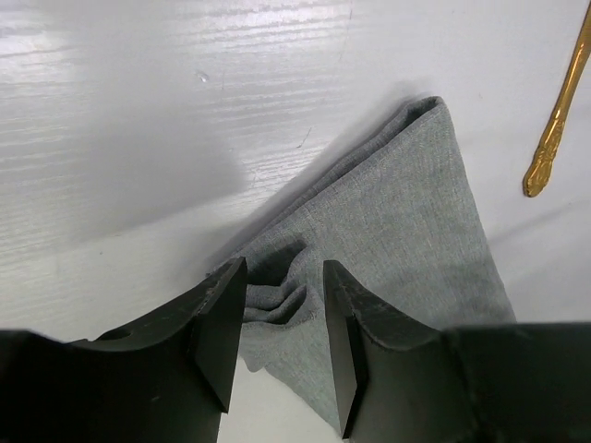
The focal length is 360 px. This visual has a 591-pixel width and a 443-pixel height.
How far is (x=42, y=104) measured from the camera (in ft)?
0.439

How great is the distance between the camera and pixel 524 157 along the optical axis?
0.272 metres

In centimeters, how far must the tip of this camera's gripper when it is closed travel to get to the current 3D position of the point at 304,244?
5.7

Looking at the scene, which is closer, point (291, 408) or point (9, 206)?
point (9, 206)

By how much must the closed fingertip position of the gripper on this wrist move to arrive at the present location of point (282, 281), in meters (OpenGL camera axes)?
(-0.003, -0.015, -0.052)

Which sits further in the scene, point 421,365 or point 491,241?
point 491,241

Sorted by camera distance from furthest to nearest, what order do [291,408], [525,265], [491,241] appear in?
[525,265] → [491,241] → [291,408]

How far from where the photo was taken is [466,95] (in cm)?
22.1

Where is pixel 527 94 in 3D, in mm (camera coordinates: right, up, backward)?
(157, 91, -245)

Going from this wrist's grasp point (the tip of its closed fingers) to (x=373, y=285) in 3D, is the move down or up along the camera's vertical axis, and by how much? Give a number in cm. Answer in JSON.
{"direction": "down", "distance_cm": 2.5}

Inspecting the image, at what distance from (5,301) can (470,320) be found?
32.9 cm

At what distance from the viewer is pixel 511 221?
298 mm

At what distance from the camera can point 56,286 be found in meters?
0.163

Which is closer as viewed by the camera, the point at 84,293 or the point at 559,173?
the point at 84,293

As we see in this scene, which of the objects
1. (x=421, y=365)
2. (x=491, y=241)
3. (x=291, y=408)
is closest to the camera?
(x=421, y=365)

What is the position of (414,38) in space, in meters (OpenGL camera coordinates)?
(0.061, 0.100, -0.189)

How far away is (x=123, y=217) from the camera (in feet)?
0.536

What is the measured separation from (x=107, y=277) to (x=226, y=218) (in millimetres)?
63

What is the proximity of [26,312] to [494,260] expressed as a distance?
330 mm

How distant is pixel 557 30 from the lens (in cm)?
23.2

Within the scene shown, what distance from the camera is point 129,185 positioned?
15.9cm

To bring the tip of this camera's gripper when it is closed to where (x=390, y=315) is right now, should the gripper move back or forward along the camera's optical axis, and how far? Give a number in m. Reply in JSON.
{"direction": "back", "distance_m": 0.062}

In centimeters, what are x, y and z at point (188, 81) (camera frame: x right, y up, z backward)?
(-4.6, 6.1, -15.2)

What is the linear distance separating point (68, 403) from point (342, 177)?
0.175 metres

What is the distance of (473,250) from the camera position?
0.940 ft

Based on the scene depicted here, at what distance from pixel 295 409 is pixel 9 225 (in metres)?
0.223

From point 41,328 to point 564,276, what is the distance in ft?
1.513
